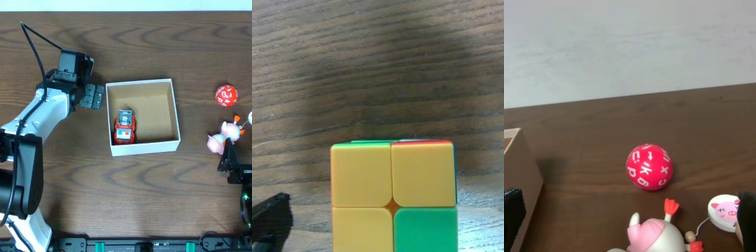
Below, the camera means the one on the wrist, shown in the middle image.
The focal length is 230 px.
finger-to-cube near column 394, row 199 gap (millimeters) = 10
